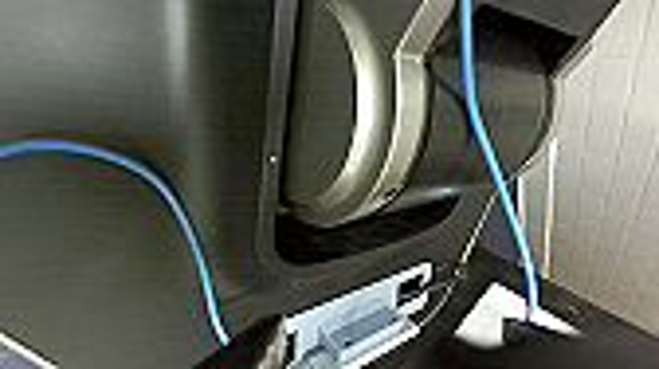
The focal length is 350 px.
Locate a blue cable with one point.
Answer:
[154, 178]

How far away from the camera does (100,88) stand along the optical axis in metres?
0.15

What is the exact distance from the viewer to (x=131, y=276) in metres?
0.18

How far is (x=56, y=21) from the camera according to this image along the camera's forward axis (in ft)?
0.45

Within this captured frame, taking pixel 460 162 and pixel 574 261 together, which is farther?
pixel 574 261

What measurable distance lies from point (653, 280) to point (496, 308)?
0.85m

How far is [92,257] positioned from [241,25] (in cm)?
12.8

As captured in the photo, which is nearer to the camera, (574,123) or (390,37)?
(390,37)

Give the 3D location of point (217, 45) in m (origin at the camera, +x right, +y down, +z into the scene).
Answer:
(-0.051, -0.071, 0.167)

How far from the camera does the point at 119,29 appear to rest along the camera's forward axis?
0.490ft

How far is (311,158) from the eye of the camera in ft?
0.55

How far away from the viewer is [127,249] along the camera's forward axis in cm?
17.2

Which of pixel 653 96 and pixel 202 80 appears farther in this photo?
pixel 653 96

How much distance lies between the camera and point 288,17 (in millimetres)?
152

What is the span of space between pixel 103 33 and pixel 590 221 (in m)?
1.49

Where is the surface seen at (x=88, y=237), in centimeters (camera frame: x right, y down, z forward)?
(-10.8, 2.0, 16.0)

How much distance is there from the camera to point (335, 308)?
0.923 feet

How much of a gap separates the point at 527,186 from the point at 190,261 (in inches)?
54.07
